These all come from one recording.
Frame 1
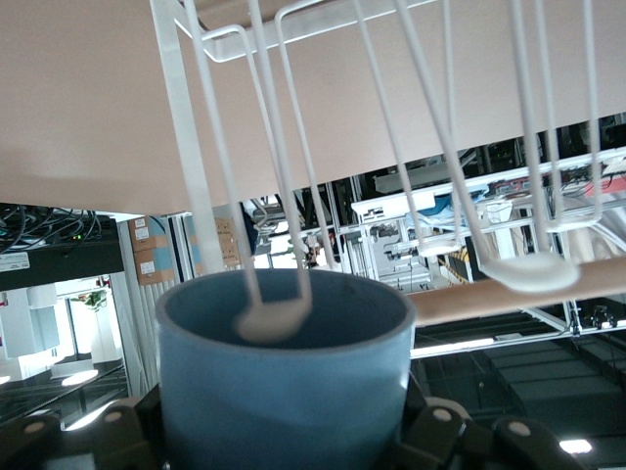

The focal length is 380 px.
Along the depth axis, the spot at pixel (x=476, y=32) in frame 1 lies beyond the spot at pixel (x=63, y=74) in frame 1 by 5.1 cm.
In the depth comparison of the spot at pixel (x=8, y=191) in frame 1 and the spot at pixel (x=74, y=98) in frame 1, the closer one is the spot at pixel (x=74, y=98) in frame 1.
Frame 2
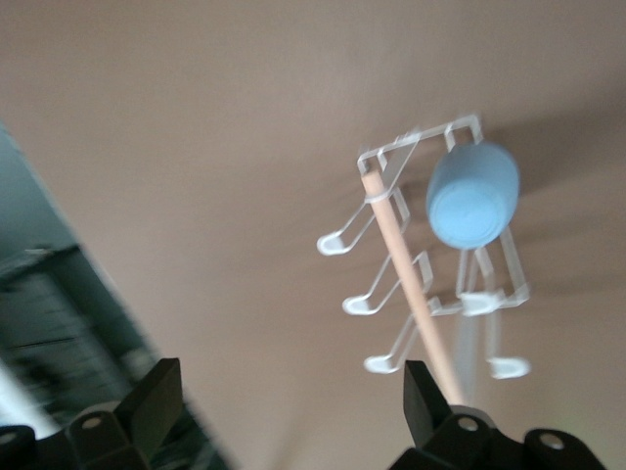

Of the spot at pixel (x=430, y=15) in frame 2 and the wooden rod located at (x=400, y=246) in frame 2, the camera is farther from the spot at pixel (x=430, y=15) in frame 2.
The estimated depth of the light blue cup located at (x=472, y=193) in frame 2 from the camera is 25.6 cm.
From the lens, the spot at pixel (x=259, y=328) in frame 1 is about 13.4 cm away.
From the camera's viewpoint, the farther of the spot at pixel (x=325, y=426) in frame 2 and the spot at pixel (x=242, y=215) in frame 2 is the spot at pixel (x=325, y=426) in frame 2.
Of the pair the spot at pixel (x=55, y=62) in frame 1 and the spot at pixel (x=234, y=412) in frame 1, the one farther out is the spot at pixel (x=55, y=62) in frame 1.
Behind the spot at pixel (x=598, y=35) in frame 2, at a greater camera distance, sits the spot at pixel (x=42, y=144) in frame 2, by 33.2 cm.
